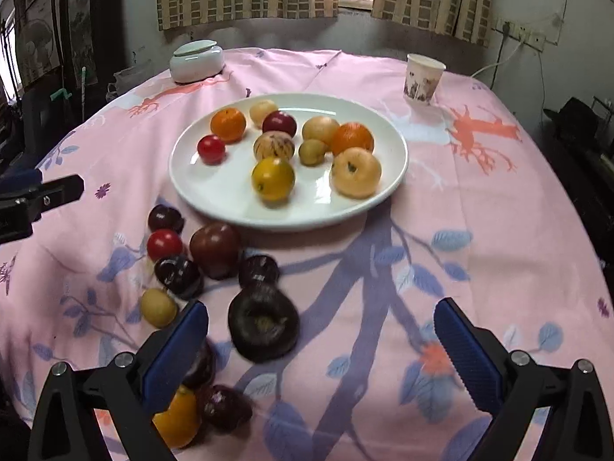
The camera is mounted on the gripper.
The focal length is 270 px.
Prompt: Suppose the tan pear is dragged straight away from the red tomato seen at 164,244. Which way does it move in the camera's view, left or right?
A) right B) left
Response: A

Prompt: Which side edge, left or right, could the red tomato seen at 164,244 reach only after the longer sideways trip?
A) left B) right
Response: B

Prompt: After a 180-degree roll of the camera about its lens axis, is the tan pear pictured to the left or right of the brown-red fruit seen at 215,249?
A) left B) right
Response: A

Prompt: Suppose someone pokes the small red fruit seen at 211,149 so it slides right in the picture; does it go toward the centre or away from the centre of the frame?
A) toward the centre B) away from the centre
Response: A

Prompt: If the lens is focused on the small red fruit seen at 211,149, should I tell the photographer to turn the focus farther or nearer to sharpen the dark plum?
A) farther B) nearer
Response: B

